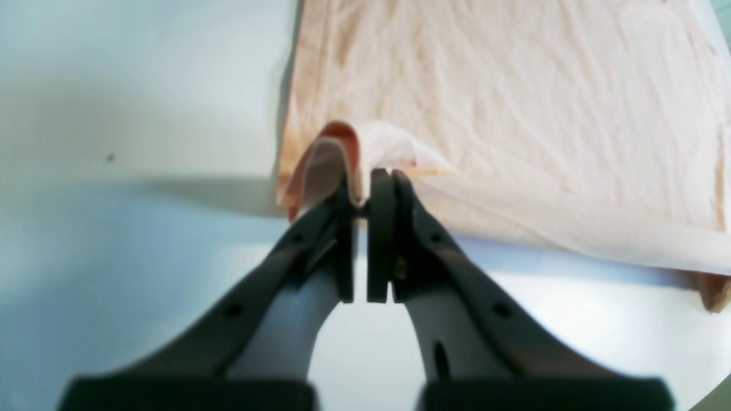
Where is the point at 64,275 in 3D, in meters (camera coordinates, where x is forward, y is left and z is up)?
(0.131, 0.131, -0.029)

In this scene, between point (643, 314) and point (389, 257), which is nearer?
point (389, 257)

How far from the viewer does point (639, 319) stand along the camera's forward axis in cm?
24.9

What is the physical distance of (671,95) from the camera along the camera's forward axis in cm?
32.9

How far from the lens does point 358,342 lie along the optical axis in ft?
0.523

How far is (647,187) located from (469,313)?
333mm

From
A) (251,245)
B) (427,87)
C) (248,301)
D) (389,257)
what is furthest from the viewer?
(427,87)

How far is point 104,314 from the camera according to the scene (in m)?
0.133

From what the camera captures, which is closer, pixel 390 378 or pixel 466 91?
pixel 390 378

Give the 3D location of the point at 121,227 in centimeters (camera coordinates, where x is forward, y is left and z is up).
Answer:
(14.0, 11.4, -0.9)

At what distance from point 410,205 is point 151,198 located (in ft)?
0.413

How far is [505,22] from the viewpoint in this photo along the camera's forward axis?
257mm

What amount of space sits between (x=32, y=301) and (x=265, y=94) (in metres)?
0.138

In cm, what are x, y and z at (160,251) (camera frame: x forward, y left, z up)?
(14.4, 9.8, -2.0)

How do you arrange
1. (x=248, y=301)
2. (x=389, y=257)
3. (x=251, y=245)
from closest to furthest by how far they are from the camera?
(x=248, y=301), (x=389, y=257), (x=251, y=245)

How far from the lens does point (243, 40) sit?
0.171 metres

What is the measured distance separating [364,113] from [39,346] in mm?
190

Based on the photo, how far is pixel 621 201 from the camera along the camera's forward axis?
0.271m

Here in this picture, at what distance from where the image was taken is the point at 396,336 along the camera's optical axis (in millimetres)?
168

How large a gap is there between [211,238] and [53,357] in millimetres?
75

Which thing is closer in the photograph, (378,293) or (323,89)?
(378,293)

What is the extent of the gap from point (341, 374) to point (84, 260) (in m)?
0.127

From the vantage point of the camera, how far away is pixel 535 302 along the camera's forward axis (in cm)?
21.5
